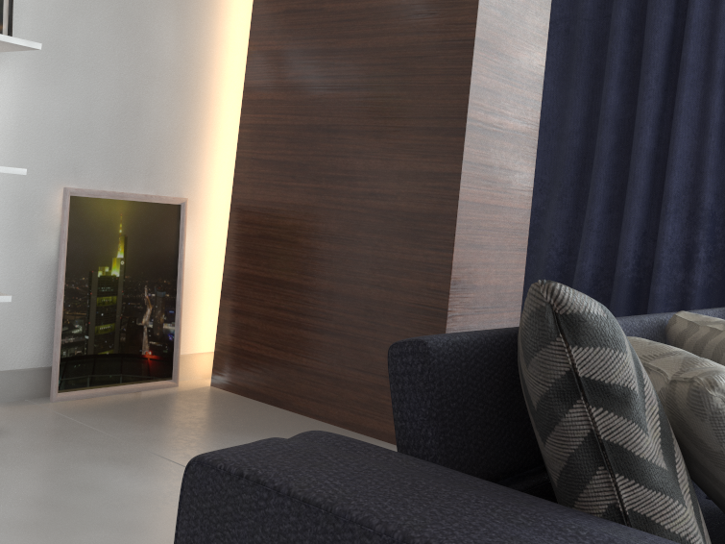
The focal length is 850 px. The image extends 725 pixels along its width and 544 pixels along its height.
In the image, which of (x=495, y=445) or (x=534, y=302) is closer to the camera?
(x=534, y=302)

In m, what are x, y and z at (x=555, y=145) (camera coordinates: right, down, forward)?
(0.97, -0.63, 4.17)

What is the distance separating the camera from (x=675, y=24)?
3.80 metres

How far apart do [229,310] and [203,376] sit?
0.34 meters

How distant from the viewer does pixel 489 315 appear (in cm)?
280

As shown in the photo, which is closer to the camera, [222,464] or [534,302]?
[534,302]

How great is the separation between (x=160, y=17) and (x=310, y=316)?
121 cm

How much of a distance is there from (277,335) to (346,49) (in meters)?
1.04

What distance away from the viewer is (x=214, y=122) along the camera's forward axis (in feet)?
10.8

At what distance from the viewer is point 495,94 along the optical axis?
2671 mm

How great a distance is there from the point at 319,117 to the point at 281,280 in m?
0.60

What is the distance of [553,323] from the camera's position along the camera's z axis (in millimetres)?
714

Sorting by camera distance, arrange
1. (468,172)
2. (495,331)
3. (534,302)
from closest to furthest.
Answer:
1. (534,302)
2. (495,331)
3. (468,172)

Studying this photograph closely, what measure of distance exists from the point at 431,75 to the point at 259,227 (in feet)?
2.97

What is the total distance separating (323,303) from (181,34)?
114 cm

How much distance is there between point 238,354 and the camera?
10.6ft

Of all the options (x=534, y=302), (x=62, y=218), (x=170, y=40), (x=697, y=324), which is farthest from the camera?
(x=170, y=40)

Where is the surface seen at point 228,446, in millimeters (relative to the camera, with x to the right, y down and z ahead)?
(-390, 503, 2572)

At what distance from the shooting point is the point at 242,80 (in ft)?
11.1

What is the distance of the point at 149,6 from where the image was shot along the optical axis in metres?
3.00

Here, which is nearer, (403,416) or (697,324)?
(403,416)

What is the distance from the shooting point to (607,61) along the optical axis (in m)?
3.94

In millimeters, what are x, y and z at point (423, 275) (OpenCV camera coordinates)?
(193, 10, 2673)
